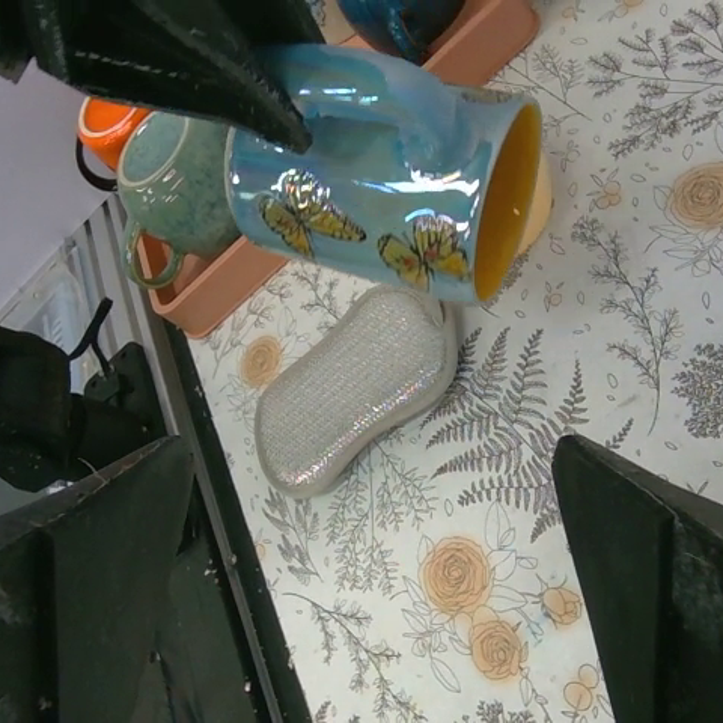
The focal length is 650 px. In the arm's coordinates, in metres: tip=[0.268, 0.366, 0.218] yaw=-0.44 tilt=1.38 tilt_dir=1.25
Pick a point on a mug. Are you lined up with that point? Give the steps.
Mug: at (398, 204)
Going straight down, the gripper lands at: (603, 575)
Gap right in the picture: about -0.015 m
Gap up in the picture: about 0.110 m
Picture right, in the arm's axes = (cos(yaw), sin(yaw)) = (cos(-0.44), sin(-0.44)) = (0.905, -0.426)
Picture up, in the arm's axes = (-sin(yaw), cos(yaw)) = (0.426, 0.905)
Move = gap right * picture right + gap up * picture up = -0.015 * (0.905, -0.426) + 0.110 * (0.426, 0.905) = (0.033, 0.106) m
Target = tip + move = (0.268, 0.366) + (0.033, 0.106) = (0.301, 0.472) m
Length of the move = sqrt(0.033^2 + 0.106^2) = 0.111 m
Lined up (within 0.02 m)? 0.111 >= 0.02, so no
